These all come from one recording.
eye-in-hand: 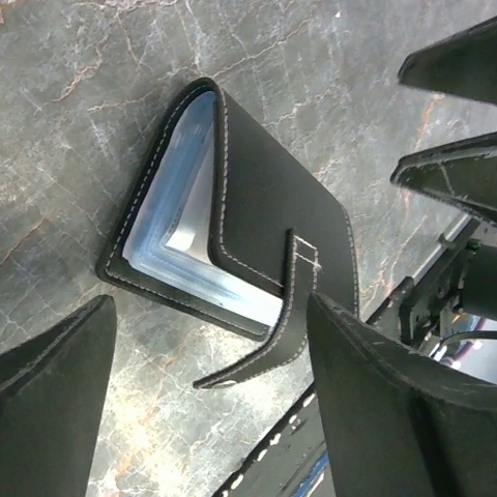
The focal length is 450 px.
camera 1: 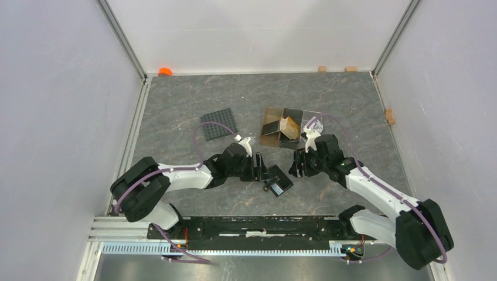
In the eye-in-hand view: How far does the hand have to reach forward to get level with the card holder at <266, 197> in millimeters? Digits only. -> 36
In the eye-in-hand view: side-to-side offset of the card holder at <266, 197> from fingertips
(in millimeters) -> 21 right
